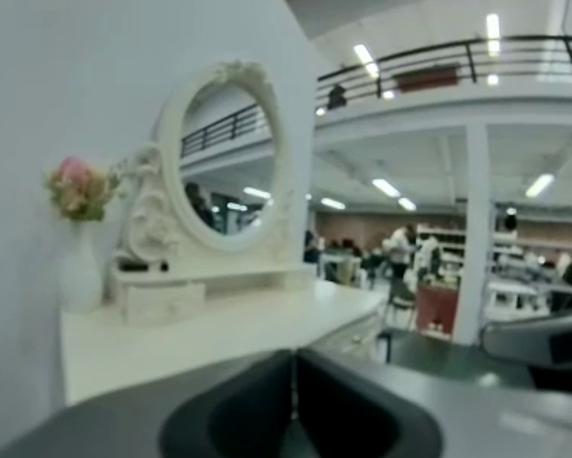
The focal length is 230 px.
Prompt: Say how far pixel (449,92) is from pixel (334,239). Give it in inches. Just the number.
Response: 166

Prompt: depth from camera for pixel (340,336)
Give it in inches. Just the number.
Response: 23

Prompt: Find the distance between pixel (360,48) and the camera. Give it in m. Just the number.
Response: 3.98

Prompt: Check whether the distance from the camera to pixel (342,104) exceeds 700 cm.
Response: No

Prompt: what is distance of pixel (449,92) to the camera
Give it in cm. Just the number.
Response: 205

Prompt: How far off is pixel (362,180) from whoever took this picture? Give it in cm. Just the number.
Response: 453

